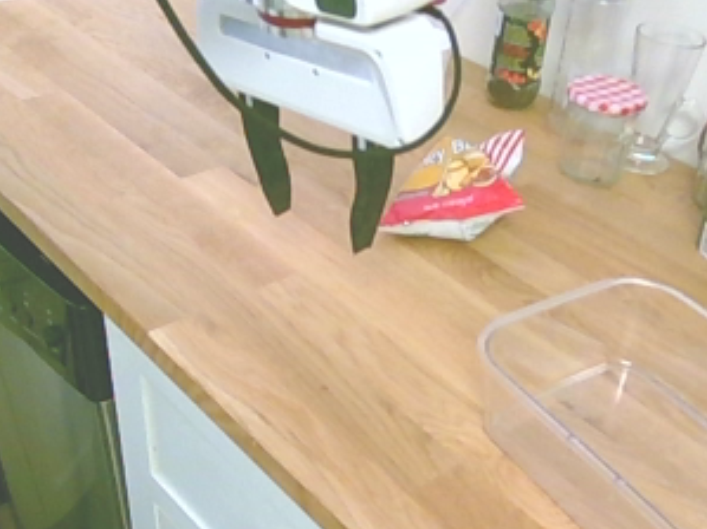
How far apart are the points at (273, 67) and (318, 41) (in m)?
0.049
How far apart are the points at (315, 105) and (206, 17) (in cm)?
10.8
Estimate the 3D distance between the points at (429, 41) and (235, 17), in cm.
15.1
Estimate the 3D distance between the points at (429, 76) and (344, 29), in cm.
5.8
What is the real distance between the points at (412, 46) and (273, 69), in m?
0.119
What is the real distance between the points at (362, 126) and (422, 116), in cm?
4.3
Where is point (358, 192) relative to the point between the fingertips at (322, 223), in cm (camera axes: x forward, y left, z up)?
-6.0, -3.0, 1.4
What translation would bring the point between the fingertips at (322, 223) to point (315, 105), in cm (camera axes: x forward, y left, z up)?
-8.5, -0.4, 6.7
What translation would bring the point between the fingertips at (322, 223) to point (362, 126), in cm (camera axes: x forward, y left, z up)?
-10.4, -3.6, 4.9
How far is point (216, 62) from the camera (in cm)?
65.0
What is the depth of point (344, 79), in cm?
57.6
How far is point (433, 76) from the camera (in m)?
0.561
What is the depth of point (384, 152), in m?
0.613
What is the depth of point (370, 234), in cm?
65.8
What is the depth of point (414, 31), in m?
0.544
